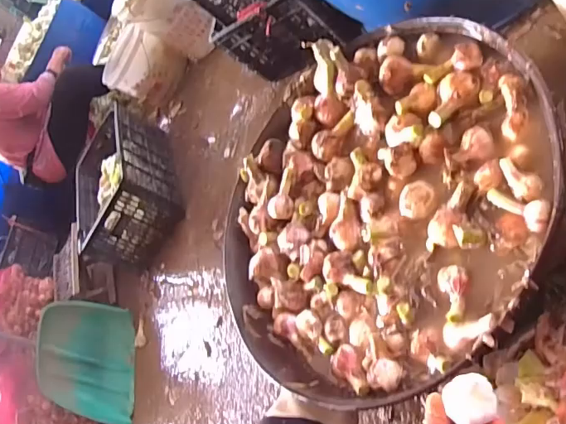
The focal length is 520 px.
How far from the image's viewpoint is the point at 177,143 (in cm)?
175.8

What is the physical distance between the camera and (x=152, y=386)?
1.464 m

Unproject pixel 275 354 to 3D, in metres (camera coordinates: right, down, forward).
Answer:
(-0.025, 0.225, 0.818)

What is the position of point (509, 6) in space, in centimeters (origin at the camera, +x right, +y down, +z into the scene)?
(40.5, -39.0, 83.9)

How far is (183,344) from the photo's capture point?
135.7 cm

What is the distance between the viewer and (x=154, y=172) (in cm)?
161.4

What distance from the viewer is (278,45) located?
1.275 m

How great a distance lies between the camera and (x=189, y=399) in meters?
1.312

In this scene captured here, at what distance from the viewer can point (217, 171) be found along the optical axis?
1481 millimetres

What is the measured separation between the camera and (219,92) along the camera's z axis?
1675mm

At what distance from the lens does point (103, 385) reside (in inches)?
63.53
